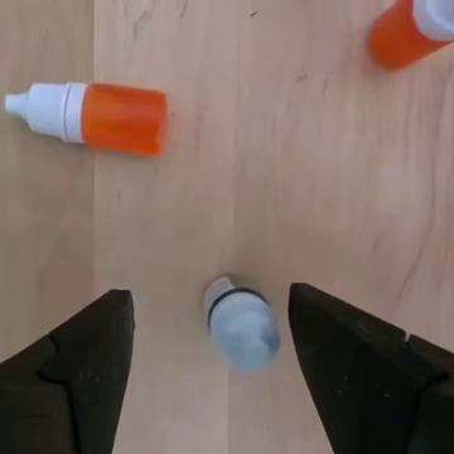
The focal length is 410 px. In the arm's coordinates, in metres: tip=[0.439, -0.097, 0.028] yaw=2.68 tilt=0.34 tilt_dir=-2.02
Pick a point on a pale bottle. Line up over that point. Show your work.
Pale bottle: at (241, 323)
Where the gripper would land: (212, 299)
Error right in the image ≈ 0.005 m
Error up in the image ≈ -0.003 m
Image right, in the arm's axes = (cos(yaw), sin(yaw)) = (cos(2.68), sin(2.68)) = (-0.895, 0.445)
Image up, in the arm's axes = (-sin(yaw), cos(yaw)) = (-0.445, -0.895)
Move = error right × image right + error up × image up = 0.005 × (-0.895, 0.445) + (-0.003) × (-0.445, -0.895) = (-0.003, 0.005) m
Target = tip + move = (0.439, -0.097) + (-0.003, 0.005) = (0.436, -0.092) m
Length of the move = √((-0.003)² + 0.005²) = 0.006 m
Lined up already (within 0.02 m)? 0.006 < 0.02, so yes
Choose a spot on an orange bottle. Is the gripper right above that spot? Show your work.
Orange bottle: at (90, 116)
Where the gripper would land: (212, 299)
Error right in the image ≈ -0.034 m
Error up in the image ≈ 0.051 m
Image right, in the arm's axes = (cos(yaw), sin(yaw)) = (cos(2.68), sin(2.68)) = (-0.895, 0.445)
Image up, in the arm's axes = (-sin(yaw), cos(yaw)) = (-0.445, -0.895)
Move = error right × image right + error up × image up = -0.034 × (-0.895, 0.445) + 0.051 × (-0.445, -0.895) = (0.008, -0.061) m
Target = tip + move = (0.439, -0.097) + (0.008, -0.061) = (0.447, -0.158) m
Length of the move = √(0.008² + (-0.061)²) = 0.062 m
Lined up (within 0.02 m)? 0.062 ≥ 0.02, so no
